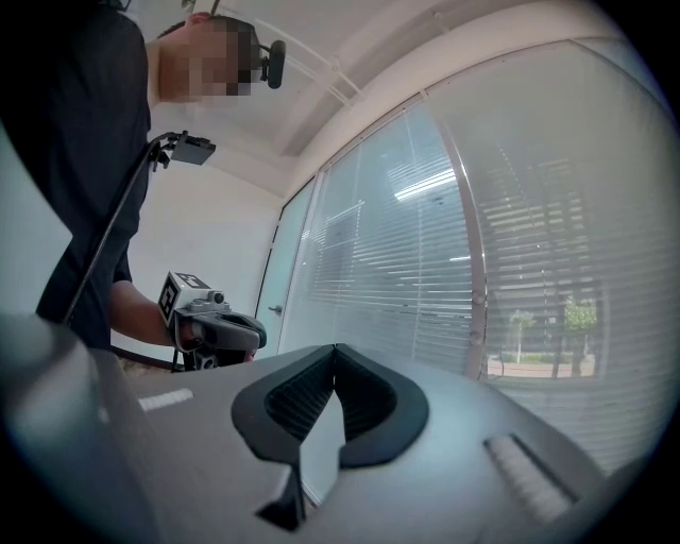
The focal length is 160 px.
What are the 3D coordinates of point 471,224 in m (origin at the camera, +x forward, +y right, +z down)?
(0.354, 0.362, -0.115)

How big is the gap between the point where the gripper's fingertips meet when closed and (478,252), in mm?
433

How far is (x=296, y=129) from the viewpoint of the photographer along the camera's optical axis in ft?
5.667

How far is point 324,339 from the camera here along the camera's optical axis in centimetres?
70.4

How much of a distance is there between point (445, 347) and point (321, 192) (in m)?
1.215

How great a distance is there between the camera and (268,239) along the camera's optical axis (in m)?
1.859

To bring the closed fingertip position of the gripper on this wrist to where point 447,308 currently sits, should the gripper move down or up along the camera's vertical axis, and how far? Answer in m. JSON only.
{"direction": "down", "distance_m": 0.054}

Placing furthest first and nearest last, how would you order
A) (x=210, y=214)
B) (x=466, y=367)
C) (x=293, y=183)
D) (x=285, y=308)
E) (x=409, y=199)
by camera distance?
(x=293, y=183)
(x=210, y=214)
(x=285, y=308)
(x=409, y=199)
(x=466, y=367)

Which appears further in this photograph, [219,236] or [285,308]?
[219,236]

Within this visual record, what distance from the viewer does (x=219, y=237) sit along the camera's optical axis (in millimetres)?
1539

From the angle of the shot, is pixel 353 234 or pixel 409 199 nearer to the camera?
pixel 409 199

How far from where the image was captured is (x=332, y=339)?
26.29 inches

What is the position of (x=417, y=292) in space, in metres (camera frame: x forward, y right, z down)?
(0.449, 0.239, 0.076)

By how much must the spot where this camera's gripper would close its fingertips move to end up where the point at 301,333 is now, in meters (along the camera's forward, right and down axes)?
(0.756, -0.195, 0.319)

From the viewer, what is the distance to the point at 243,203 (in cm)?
172.3

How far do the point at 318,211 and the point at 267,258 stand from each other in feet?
3.411

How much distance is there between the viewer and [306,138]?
6.475ft

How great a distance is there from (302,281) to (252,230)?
1.208 m

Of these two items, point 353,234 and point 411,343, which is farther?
point 353,234

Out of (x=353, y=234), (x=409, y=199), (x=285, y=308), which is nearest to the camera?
(x=409, y=199)

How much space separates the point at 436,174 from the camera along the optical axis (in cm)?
47.4

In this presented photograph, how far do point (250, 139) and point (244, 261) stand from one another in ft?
5.961

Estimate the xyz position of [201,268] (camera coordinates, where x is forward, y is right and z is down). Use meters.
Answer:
(1.407, -1.430, 0.009)

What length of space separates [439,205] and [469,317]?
0.344m

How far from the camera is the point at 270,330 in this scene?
1202 millimetres

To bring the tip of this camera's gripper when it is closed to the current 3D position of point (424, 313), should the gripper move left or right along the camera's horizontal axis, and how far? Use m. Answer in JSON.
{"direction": "right", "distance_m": 0.253}

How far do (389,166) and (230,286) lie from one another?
71.11 inches
